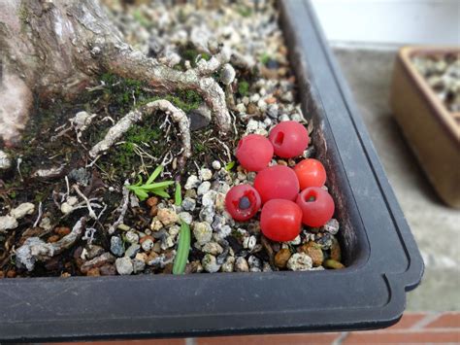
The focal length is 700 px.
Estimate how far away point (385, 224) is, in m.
0.152
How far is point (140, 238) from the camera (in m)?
0.159
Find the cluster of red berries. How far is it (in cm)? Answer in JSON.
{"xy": [280, 185], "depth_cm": 15.7}
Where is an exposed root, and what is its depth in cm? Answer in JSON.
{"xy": [139, 118], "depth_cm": 16.8}
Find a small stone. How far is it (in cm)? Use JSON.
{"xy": [97, 262], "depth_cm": 15.4}
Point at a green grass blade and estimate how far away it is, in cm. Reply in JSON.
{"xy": [182, 250], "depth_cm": 15.4}
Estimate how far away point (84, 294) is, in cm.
14.0
